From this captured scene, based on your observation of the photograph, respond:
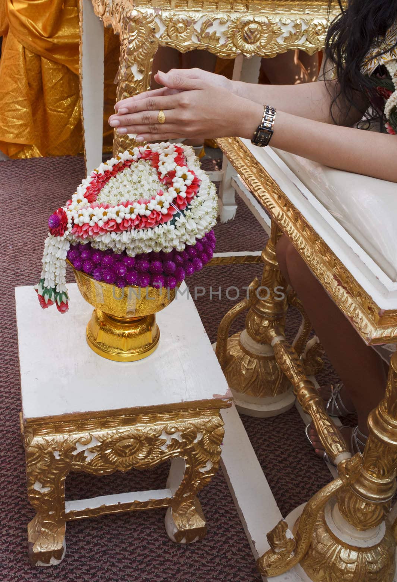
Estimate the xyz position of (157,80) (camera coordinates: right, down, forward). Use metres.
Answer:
(-0.06, -0.30, 0.85)

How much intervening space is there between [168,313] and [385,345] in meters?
0.37

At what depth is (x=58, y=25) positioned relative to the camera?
6.83 ft

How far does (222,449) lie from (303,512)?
1.07ft

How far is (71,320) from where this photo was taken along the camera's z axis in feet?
3.30

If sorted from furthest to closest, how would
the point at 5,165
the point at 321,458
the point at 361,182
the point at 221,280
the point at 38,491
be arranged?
the point at 5,165 > the point at 221,280 > the point at 321,458 > the point at 38,491 > the point at 361,182

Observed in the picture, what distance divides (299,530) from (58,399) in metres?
0.47

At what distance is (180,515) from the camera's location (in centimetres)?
109

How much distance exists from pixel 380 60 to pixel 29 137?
159 cm

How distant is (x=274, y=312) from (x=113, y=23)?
0.79 m

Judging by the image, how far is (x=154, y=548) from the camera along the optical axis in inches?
43.1

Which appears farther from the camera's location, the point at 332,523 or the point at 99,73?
the point at 99,73

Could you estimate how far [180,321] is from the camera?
3.43 feet

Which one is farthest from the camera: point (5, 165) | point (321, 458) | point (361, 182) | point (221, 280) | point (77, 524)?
point (5, 165)

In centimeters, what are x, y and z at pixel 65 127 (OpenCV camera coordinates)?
(-51, -63, 228)

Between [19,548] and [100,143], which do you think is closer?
[19,548]

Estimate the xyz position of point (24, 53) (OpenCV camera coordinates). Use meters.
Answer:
(-0.62, -0.84, 2.10)

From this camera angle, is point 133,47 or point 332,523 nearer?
point 332,523

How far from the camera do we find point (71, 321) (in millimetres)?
1004

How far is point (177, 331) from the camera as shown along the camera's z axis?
3.36 feet

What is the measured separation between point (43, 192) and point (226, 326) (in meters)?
1.03

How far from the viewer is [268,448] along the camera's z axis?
1331mm

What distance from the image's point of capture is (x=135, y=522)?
114 centimetres
